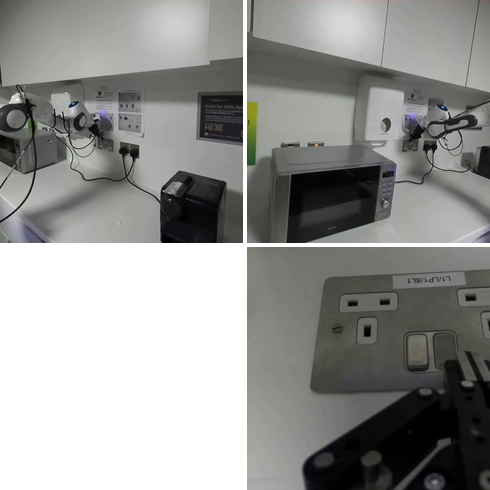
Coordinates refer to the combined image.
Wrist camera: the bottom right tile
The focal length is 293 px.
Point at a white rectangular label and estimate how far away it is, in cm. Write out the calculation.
Pixel: (429, 281)
Opposite edges: (392, 282), (465, 278)
Apparent span = √((465 − 392)² + (282 − 278)²) = 73 px
Actual span ≈ 5.1 cm
Depth = focal length × actual span ÷ apparent span = 293 × 5.1 ÷ 73 = 20.5 cm
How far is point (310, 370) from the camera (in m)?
0.183
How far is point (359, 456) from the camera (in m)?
0.086
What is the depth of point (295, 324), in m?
0.198
